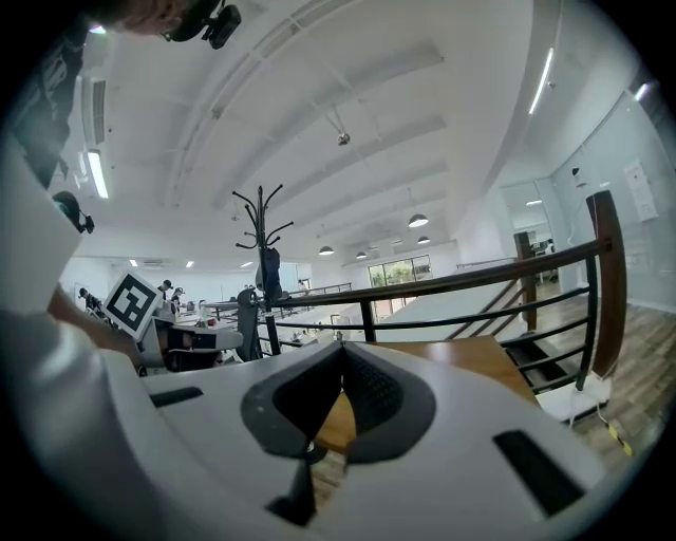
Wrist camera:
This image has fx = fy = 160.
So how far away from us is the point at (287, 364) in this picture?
About 7.4 cm.
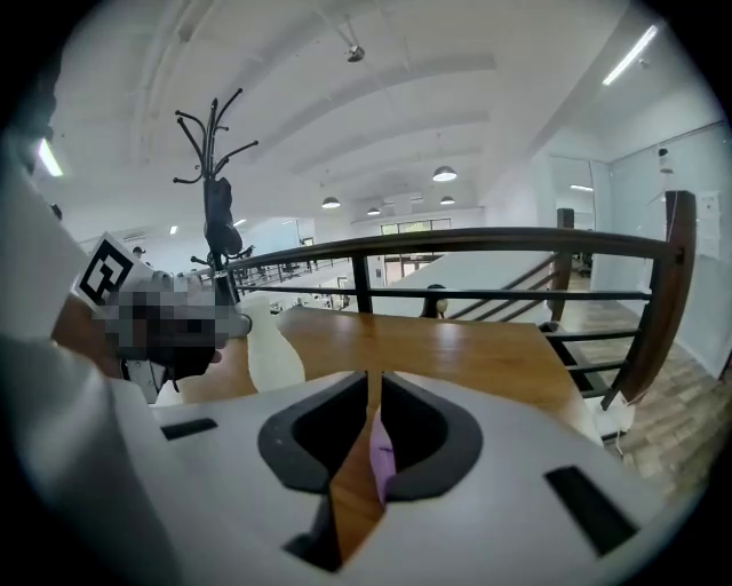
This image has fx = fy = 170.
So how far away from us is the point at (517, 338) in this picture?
About 37.2 cm.
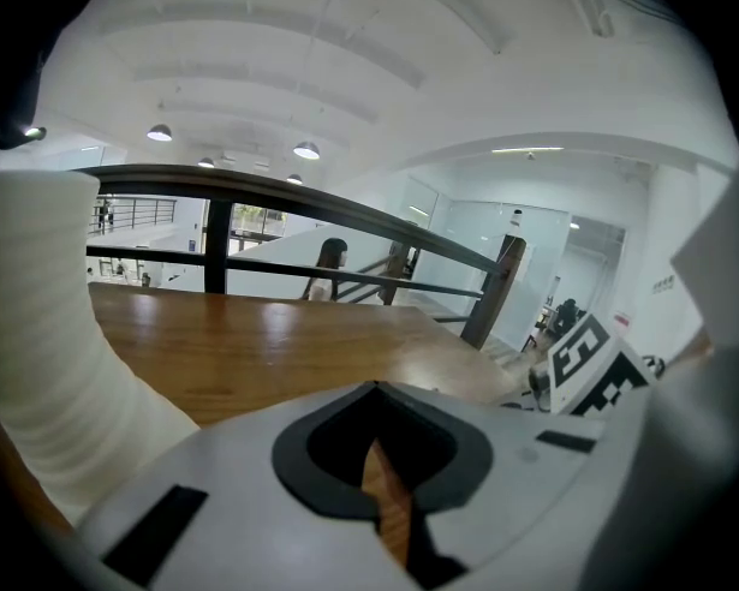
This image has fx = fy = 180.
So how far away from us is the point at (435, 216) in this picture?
About 368.1 cm.
